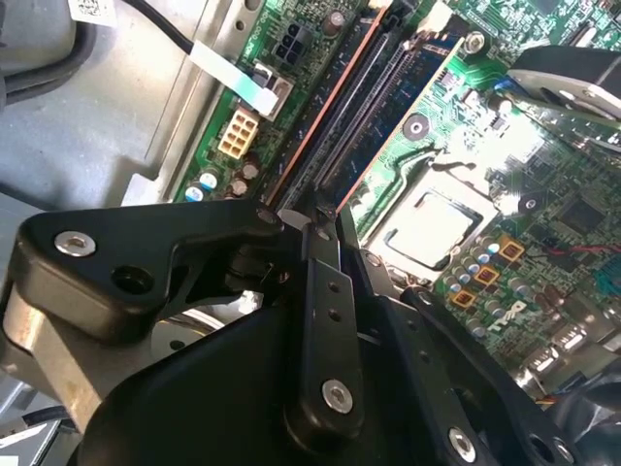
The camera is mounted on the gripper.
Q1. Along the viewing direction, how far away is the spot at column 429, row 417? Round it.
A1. 7 cm

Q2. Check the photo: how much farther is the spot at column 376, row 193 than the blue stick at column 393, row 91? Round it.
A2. 4 cm

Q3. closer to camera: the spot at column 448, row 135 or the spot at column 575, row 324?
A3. the spot at column 448, row 135

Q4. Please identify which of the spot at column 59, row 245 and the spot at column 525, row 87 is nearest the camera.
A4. the spot at column 59, row 245

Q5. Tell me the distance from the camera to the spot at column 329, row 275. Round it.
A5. 10 cm

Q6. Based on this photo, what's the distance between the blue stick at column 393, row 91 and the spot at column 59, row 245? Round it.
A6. 12 cm

